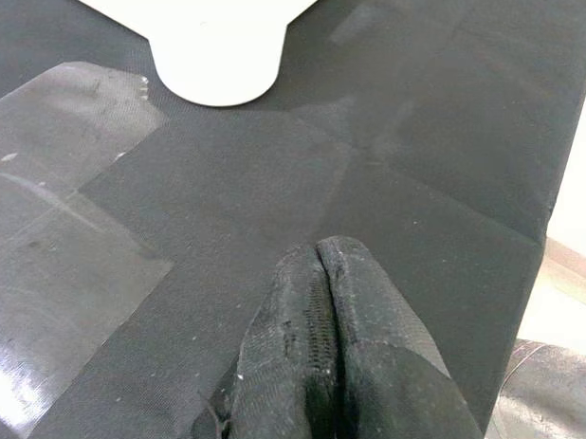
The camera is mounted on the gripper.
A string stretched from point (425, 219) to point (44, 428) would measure 0.194 metres.
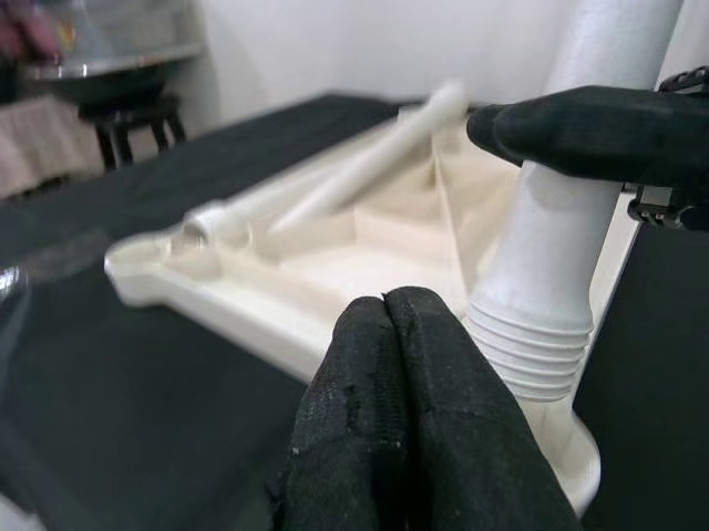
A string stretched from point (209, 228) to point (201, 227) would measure 0.010 metres.
